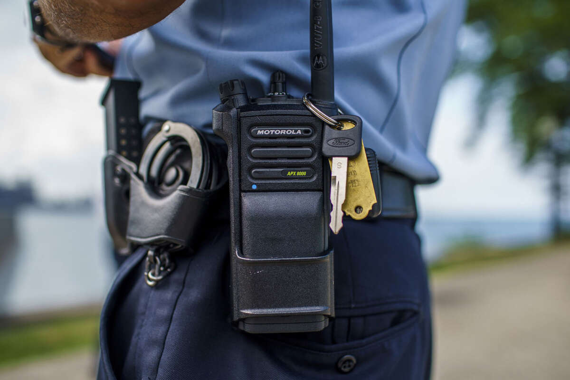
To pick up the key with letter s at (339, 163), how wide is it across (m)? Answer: 0.022
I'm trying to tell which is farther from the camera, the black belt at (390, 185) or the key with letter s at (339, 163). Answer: black belt
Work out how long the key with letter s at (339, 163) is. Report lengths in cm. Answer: 7.7
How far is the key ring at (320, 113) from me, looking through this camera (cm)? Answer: 37.8
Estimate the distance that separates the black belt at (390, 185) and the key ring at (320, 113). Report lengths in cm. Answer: 11.6
